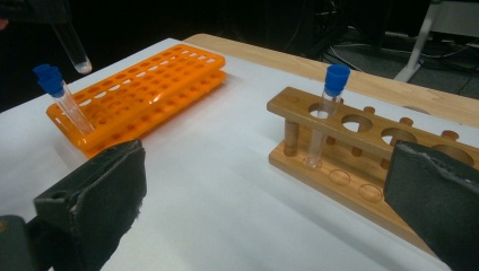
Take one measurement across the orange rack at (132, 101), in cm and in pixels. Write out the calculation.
Physical span: about 23.8 cm
Edges: (66, 135), (223, 59)
Apparent span = sqrt((223 - 66)^2 + (135 - 59)^2) = 174 px
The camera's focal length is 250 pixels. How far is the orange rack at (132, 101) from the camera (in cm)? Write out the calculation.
Distance = focal length * physical span / apparent span = 250 * 23.8 / 174 = 34.2 cm
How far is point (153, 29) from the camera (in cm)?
126.8
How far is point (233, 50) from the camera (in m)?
0.568
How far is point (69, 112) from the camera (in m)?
0.264
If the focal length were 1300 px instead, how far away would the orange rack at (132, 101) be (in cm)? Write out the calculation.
Distance = focal length * physical span / apparent span = 1300 * 23.8 / 174 = 177.8 cm
